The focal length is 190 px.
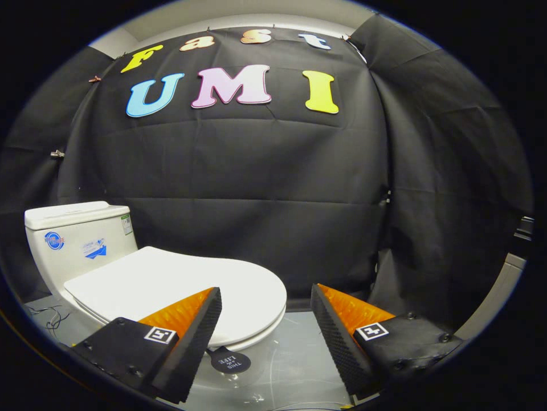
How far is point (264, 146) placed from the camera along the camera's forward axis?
2.362 ft

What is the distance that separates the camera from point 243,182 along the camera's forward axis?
72.1 centimetres

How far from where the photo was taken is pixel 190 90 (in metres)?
0.658

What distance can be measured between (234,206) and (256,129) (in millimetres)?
371

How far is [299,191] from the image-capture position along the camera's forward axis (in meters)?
0.748

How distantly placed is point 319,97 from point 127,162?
947 mm

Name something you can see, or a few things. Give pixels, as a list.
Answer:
- grey post (501, 291)
- small round black tag (230, 361)
- floor (290, 354)

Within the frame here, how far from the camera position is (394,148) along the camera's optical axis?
28.75 inches

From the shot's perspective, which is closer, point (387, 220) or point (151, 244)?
point (151, 244)

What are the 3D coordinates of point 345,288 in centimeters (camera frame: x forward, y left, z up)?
(82.9, -37.9, -48.7)

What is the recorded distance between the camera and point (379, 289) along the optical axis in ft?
2.470

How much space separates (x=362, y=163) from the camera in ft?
2.511

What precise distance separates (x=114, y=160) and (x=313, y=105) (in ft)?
3.222

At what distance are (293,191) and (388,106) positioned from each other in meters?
0.756

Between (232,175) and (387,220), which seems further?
(387,220)

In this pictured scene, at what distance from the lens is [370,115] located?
746 mm

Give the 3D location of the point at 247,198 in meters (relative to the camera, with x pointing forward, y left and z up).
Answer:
(0.728, 0.101, 0.032)
